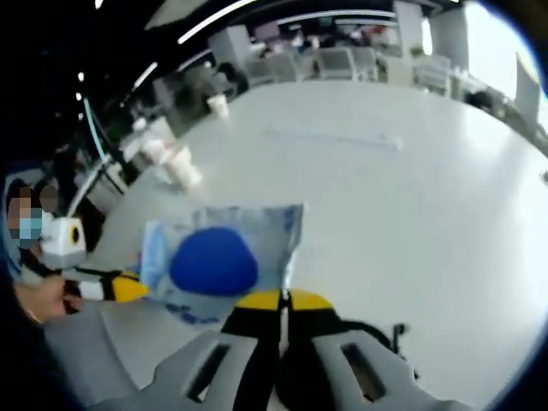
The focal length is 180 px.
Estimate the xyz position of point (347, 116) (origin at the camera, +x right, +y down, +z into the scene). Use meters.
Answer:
(0.164, -0.231, 0.392)

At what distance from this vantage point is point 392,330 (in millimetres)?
120

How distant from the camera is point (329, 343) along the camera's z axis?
0.051m

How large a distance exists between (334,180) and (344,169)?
0.095 ft

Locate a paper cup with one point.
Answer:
[182, 167]

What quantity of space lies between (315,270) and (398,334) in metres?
0.112

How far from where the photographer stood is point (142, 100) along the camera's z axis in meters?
3.152

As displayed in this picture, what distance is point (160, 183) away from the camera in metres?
0.405

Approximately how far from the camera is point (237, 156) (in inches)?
14.65

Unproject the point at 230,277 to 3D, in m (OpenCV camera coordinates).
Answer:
(-0.046, 0.063, 0.152)

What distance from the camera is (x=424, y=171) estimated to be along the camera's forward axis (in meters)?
0.227

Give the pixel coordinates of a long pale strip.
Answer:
[334,137]

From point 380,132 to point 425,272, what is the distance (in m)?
0.295

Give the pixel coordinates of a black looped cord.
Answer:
(398, 334)

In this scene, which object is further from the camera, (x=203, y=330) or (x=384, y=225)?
(x=384, y=225)

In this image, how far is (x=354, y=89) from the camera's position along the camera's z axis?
539 millimetres

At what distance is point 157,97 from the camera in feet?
11.114

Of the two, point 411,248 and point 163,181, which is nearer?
point 411,248

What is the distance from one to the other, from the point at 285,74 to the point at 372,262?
244.5 centimetres

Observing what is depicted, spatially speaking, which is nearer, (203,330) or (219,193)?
(203,330)
